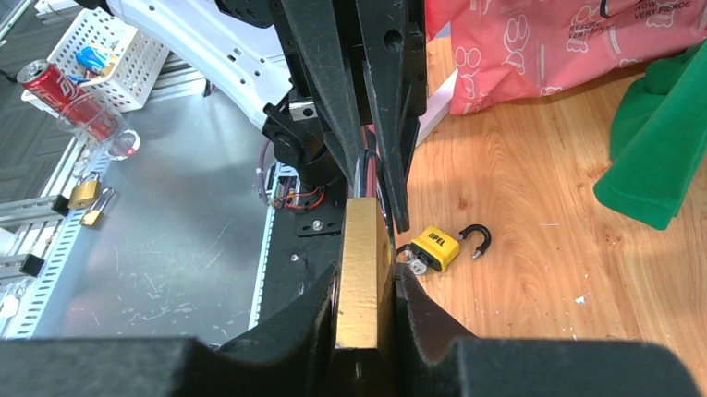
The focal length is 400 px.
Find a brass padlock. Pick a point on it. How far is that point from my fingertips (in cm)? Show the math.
Where the fingertips would meet: pixel (372, 271), depth ~ 14.9 cm
Brass padlock: pixel (85, 193), depth ~ 65.3 cm
Ahead = object depth - fingertip depth = 65.3 - 14.9 = 50.4 cm
Right of the fingertips ~ -49.5 cm
Down from the fingertips ~ -6.3 cm
Straight-line distance = sqrt(ahead**2 + right**2 + down**2) = sqrt(50.4**2 + (-49.5)**2 + (-6.3)**2) = 70.9 cm
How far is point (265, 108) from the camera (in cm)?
42.7
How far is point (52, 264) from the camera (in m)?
0.606
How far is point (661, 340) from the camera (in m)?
0.373
